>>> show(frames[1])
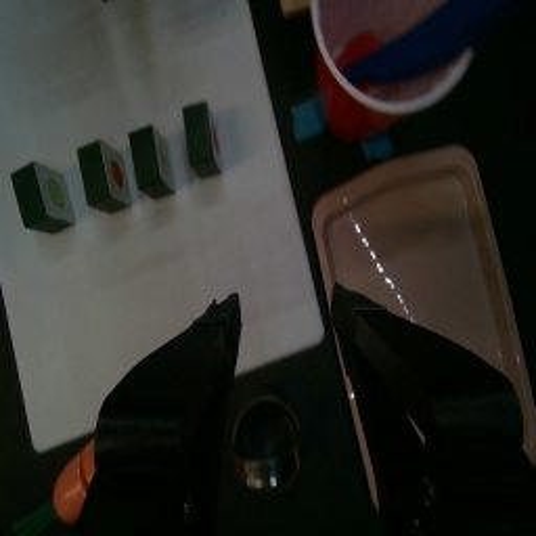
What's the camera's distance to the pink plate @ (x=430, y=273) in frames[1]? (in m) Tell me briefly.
0.283 metres, roughly.
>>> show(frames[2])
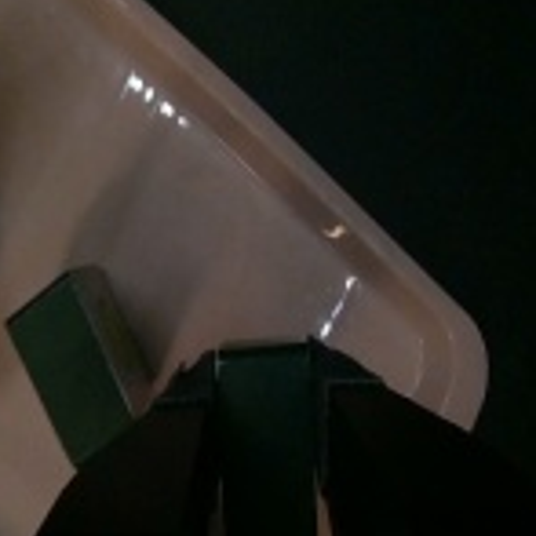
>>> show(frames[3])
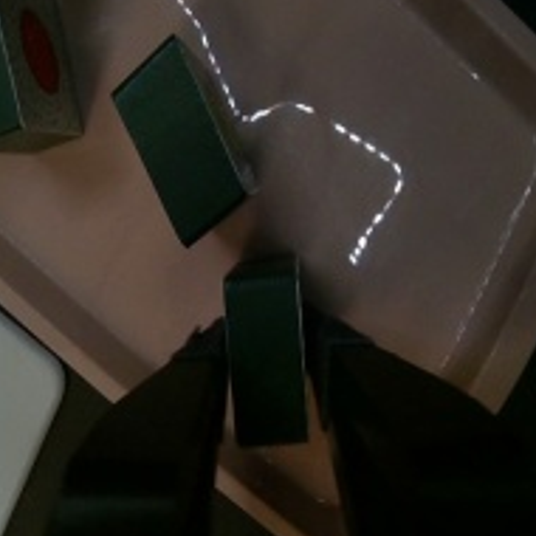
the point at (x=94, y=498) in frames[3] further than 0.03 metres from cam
yes
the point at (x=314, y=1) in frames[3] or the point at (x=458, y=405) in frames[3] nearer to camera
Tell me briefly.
It's the point at (x=458, y=405) in frames[3].
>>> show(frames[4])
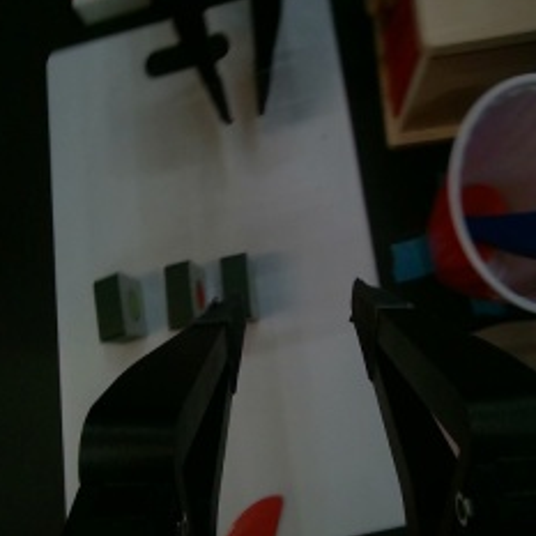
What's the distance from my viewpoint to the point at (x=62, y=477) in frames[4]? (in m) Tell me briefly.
I'd say 0.297 metres.
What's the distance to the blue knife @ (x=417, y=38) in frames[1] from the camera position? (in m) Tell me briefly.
About 0.202 metres from the camera.
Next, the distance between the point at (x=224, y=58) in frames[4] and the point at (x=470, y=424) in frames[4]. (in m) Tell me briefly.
Close to 0.322 metres.
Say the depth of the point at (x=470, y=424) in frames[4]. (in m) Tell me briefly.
About 0.070 metres from the camera.
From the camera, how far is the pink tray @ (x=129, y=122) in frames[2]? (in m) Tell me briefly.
I'd say 0.184 metres.
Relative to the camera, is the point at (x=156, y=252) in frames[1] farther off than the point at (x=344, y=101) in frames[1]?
yes
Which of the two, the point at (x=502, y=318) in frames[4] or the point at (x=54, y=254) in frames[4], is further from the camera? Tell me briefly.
The farther one is the point at (x=54, y=254) in frames[4].
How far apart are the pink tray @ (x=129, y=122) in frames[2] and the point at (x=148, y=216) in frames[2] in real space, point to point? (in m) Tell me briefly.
Estimated: 0.023 metres.
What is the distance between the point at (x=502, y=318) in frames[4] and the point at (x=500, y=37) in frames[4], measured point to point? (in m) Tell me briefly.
Just about 0.155 metres.
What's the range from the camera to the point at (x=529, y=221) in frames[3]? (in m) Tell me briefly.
Approximately 0.150 metres.
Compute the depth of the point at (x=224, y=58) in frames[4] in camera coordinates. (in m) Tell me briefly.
It's 0.332 metres away.
